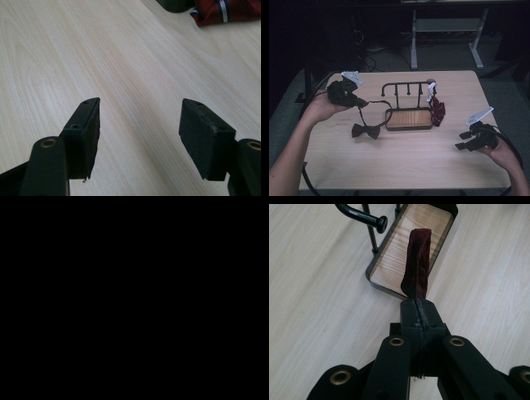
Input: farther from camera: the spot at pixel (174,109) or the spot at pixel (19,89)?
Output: The spot at pixel (19,89)
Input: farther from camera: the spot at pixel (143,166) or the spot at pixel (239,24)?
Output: The spot at pixel (239,24)
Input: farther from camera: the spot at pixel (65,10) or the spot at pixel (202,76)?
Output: The spot at pixel (65,10)
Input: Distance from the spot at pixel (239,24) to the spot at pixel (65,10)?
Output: 18.9 cm
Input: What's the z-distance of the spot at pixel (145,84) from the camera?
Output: 17.0 cm
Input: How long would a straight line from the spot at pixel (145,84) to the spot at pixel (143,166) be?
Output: 7.3 cm
